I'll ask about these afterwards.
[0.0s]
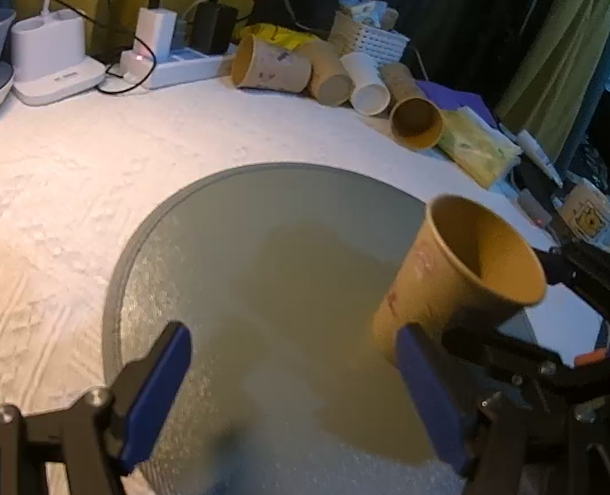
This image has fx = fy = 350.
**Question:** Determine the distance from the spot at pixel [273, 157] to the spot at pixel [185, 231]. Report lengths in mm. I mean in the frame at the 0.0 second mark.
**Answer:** about 131 millimeters

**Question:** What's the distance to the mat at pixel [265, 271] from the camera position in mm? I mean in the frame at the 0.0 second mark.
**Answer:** about 205 millimeters

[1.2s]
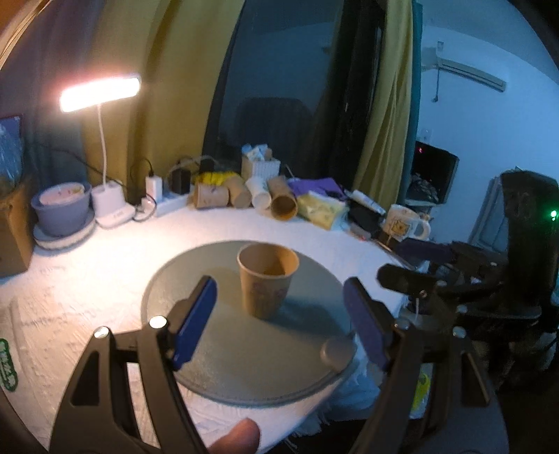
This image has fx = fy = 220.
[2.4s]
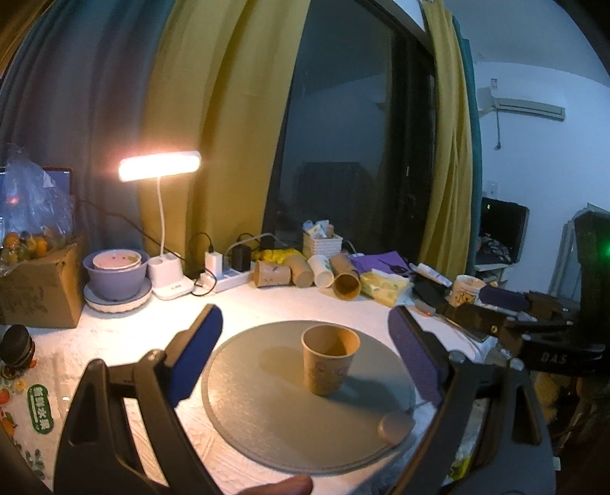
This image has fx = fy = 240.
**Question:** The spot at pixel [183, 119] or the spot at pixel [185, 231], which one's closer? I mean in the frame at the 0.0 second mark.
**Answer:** the spot at pixel [185, 231]

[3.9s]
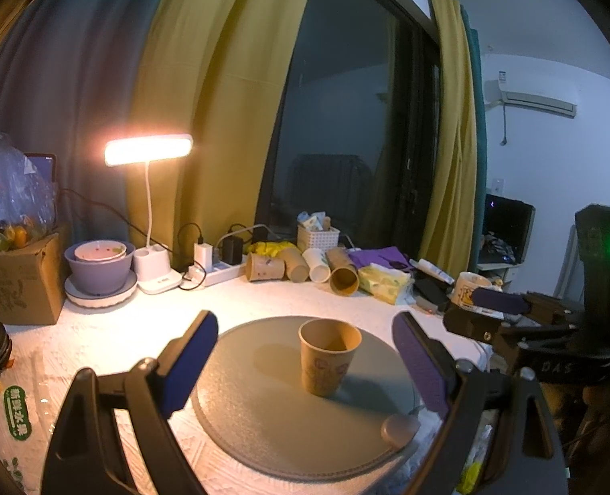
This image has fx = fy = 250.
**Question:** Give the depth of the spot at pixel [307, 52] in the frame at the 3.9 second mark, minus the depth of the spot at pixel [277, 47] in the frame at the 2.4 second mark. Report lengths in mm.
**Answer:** 203 millimeters

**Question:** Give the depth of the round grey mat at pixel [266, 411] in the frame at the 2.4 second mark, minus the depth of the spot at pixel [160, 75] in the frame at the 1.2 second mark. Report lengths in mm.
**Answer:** -122 millimeters

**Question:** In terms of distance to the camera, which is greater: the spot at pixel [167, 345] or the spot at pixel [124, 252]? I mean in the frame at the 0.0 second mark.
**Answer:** the spot at pixel [124, 252]

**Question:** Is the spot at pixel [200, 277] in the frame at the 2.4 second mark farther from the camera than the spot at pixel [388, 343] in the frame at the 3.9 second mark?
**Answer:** yes

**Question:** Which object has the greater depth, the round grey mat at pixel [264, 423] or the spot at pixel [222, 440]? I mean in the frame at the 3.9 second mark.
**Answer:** the round grey mat at pixel [264, 423]

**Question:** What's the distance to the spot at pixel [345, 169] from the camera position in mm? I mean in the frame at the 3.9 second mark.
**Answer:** about 983 millimeters

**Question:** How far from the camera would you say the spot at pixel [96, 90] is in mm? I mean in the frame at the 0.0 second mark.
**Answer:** about 294 millimeters

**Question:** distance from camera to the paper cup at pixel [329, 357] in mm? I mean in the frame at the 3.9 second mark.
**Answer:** about 242 millimeters

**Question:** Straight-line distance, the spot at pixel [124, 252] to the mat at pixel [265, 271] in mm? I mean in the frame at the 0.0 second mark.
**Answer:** about 84 millimeters

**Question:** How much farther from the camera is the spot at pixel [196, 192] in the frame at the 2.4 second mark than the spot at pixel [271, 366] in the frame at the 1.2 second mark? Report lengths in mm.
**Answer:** 327 millimeters

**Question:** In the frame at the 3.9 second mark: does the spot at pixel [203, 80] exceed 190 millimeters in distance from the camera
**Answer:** yes

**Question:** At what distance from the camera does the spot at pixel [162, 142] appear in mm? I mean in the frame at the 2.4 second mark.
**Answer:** about 403 millimeters

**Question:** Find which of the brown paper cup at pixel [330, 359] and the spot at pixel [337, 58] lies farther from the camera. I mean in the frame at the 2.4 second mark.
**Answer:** the spot at pixel [337, 58]

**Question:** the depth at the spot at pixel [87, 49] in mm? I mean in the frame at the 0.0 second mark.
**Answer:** about 301 millimeters

